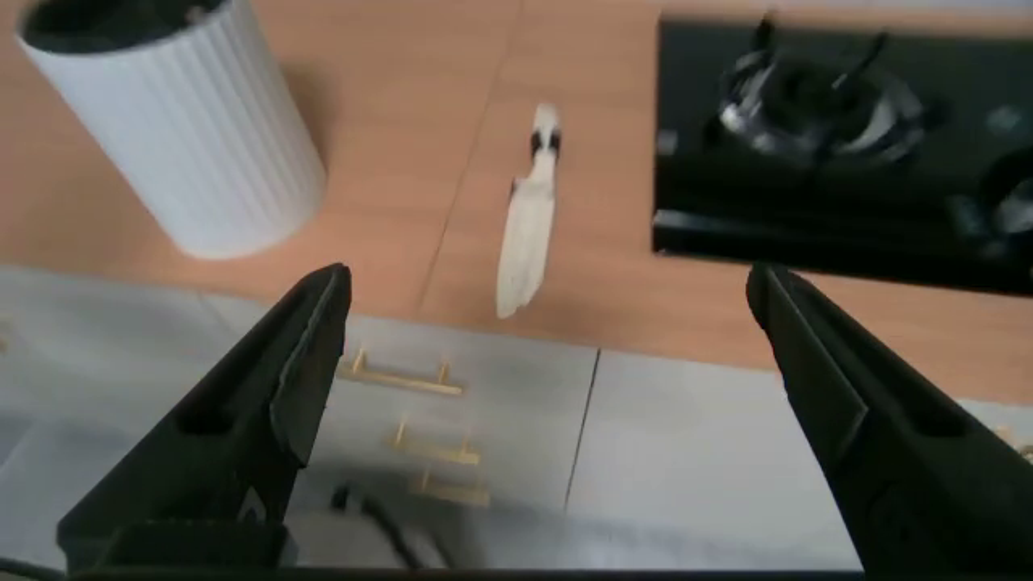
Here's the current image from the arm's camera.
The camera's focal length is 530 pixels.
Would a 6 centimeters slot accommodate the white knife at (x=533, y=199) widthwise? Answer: yes
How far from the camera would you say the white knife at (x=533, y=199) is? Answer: 48.6 centimeters
